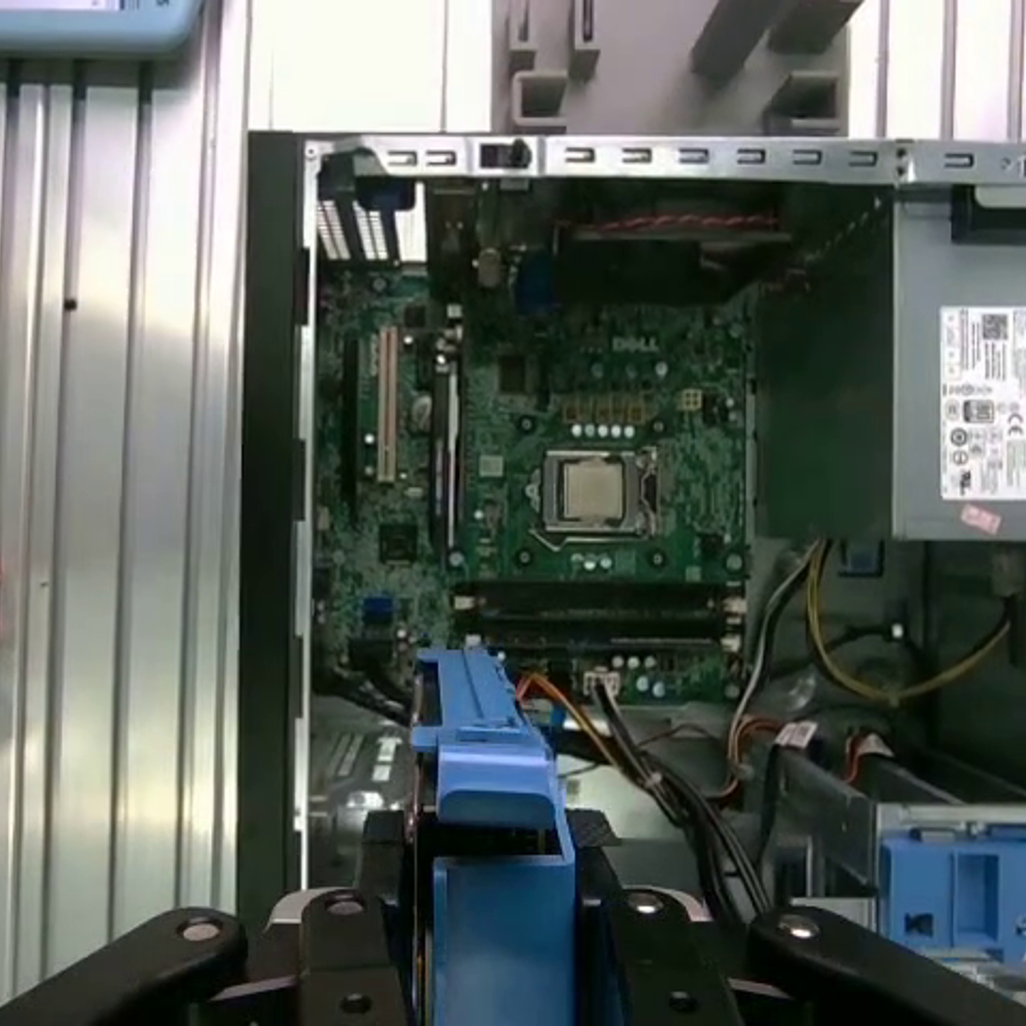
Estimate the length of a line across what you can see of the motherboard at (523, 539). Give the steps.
Physical size ≈ 20.3 cm
Opposite edges: (512, 668), (543, 310)
Size in pixels = √((543 − 512)² + (668 − 310)²) = 359 px
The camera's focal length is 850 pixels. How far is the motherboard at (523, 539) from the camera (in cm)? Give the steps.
Distance = focal length × physical size / size in pixels = 850 × 20.3 / 359 = 48.1 cm
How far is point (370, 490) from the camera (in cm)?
48.1
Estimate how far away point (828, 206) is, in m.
0.35
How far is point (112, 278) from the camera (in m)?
0.51
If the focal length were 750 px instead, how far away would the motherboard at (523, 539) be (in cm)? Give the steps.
Distance = focal length × physical size / size in pixels = 750 × 20.3 / 359 = 42.4 cm
